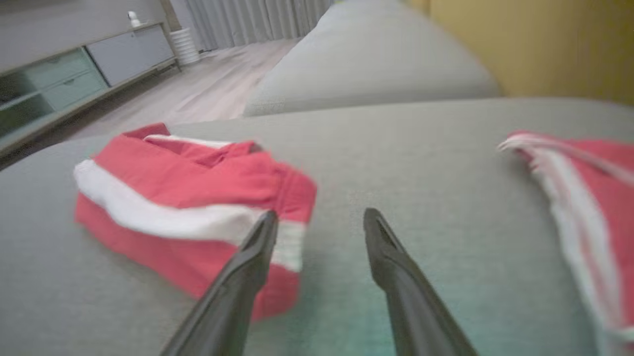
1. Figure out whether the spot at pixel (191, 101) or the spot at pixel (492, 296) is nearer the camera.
The spot at pixel (492, 296).
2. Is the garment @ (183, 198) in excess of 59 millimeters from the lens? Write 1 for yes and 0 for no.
1
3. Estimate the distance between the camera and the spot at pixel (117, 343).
142 millimeters.
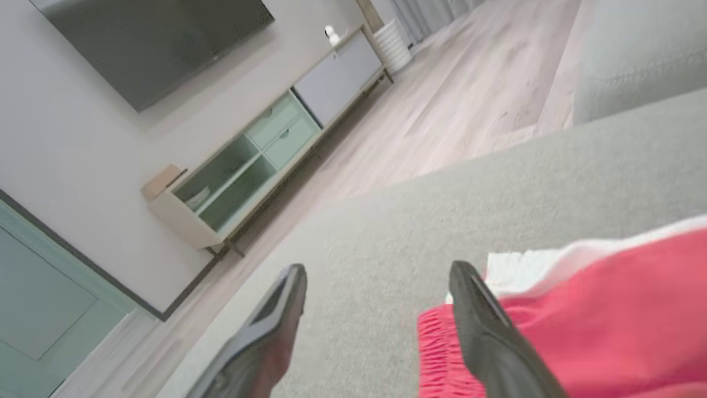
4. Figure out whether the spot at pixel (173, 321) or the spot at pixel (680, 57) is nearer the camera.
The spot at pixel (680, 57).
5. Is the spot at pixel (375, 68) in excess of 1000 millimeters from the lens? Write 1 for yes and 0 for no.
1
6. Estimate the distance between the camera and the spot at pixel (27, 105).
1787 millimeters.
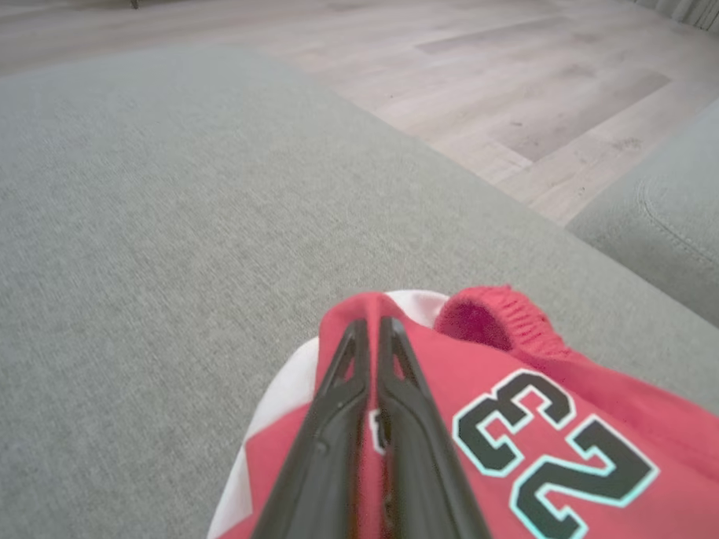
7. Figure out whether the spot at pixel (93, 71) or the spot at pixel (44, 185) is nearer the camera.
The spot at pixel (44, 185).
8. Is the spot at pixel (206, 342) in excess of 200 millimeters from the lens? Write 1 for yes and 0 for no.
0
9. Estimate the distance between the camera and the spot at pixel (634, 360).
177 millimeters.
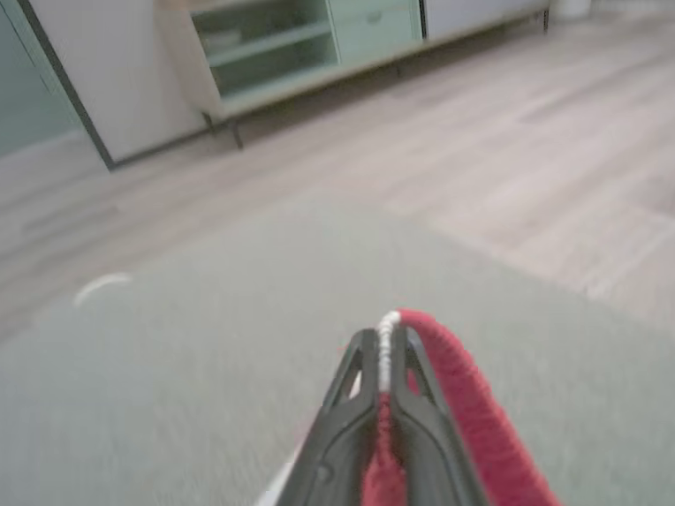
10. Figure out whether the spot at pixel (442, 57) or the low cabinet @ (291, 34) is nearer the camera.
The low cabinet @ (291, 34).
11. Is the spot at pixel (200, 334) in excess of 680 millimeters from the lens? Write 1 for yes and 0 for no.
0
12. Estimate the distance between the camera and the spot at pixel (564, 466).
165 millimeters.
